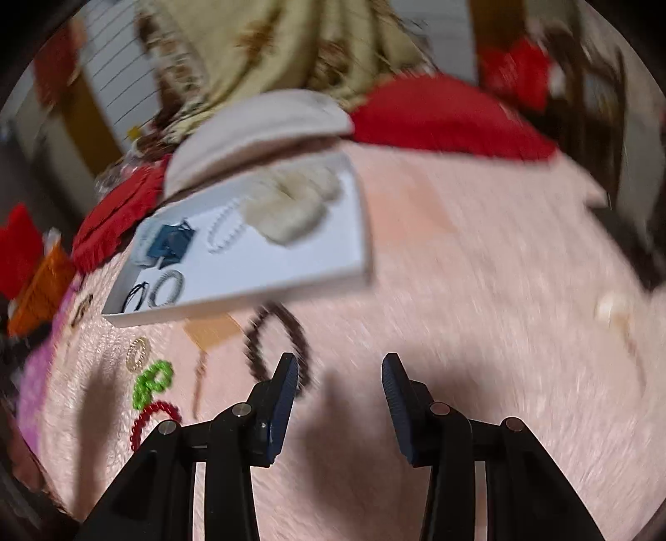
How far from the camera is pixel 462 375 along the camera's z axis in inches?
5.87

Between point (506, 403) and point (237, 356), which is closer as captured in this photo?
point (506, 403)

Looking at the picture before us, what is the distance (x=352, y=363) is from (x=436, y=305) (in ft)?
0.250

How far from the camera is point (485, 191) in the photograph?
0.252 meters

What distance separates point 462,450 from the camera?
0.186ft

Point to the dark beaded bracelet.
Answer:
(277, 346)

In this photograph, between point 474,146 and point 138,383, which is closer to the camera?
point 138,383

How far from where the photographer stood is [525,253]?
0.191 meters

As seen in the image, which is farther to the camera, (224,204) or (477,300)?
(224,204)

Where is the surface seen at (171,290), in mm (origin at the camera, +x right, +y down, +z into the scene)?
(-194, -6, 259)

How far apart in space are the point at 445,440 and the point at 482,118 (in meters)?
0.423

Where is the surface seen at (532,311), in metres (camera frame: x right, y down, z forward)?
(0.156, 0.013, 0.159)

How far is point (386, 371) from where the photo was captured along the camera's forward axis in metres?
0.111

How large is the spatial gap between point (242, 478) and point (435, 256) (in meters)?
0.210

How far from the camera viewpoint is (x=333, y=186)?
269mm

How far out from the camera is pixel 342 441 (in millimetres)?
142

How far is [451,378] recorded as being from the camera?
0.150 m

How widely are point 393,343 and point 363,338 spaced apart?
22 millimetres
